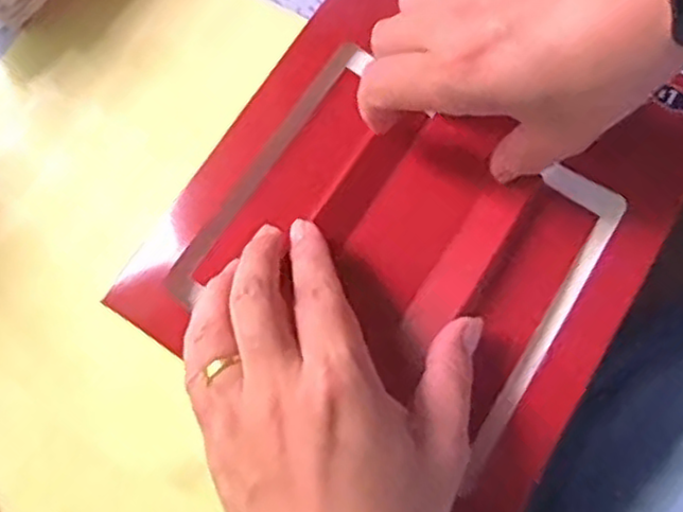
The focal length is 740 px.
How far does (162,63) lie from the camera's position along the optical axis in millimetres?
372

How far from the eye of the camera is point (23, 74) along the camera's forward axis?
0.38m

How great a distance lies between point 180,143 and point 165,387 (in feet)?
0.37

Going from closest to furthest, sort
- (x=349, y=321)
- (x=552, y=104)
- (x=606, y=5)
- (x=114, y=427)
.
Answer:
(x=606, y=5)
(x=552, y=104)
(x=349, y=321)
(x=114, y=427)

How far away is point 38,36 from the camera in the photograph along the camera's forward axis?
380 millimetres

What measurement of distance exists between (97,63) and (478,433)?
25.6 cm

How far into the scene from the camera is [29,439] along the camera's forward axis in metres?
0.35

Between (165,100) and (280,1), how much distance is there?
77 millimetres

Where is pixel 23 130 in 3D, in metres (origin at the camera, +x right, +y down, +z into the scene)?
(-0.157, -0.064, 0.370)

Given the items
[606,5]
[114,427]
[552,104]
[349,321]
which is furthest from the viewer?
[114,427]

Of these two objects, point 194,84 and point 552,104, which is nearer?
point 552,104

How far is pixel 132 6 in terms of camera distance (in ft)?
1.24

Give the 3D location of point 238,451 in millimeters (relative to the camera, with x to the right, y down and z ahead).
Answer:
(-36, 67, 280)

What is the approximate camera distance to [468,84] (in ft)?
0.86

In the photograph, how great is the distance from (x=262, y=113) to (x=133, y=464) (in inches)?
6.58

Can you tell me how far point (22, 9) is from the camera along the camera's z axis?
358mm

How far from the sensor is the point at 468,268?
0.33m

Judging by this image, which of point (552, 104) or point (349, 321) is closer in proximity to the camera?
point (552, 104)

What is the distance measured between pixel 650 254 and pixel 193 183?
0.703ft

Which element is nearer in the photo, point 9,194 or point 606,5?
point 606,5

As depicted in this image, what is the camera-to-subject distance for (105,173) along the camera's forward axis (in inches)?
14.27

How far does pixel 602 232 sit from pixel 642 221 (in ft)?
0.06

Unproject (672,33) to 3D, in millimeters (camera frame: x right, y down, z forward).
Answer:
(108, -72, 228)
